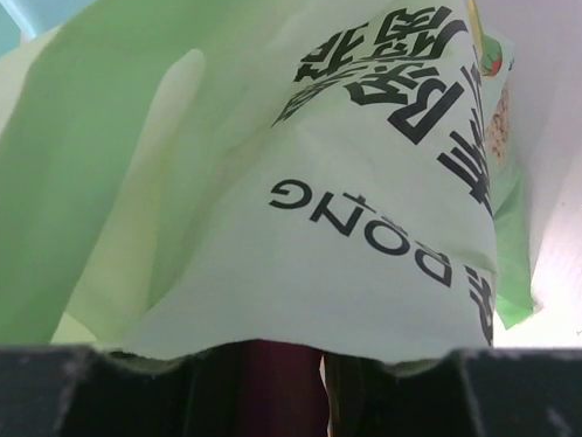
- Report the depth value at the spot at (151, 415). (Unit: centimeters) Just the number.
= 4.8
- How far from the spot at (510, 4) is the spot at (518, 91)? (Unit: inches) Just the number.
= 1.7
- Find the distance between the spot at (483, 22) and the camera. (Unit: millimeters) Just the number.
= 229
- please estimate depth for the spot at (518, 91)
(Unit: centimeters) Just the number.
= 22.2
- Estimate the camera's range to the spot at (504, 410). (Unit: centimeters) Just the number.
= 3.2
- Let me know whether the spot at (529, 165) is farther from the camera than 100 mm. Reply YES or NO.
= YES.
